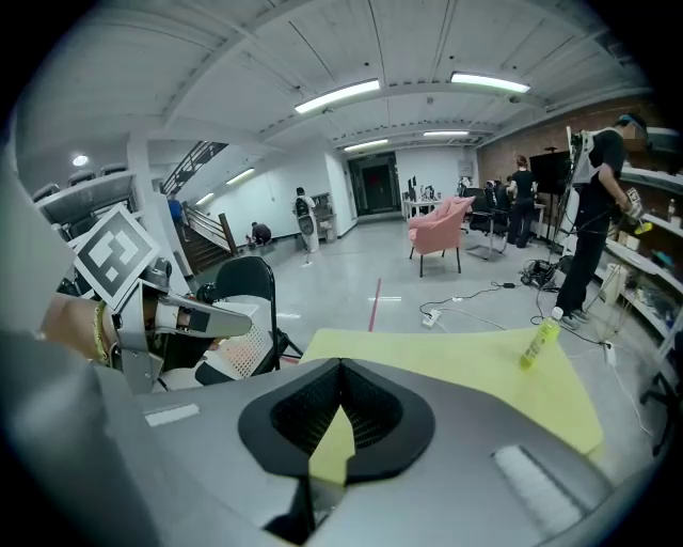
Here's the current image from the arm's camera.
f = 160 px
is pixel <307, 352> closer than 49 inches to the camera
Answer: Yes
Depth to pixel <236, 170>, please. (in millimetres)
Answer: Roughly 3937 millimetres.
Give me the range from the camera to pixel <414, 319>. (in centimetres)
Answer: Depth: 120.4 centimetres.
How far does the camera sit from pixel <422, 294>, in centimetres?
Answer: Pixel <422, 294> sits about 147.7 centimetres away.
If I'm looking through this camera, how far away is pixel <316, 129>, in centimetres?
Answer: Somewhere near 302.3 centimetres.
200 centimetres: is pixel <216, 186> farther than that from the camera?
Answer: Yes
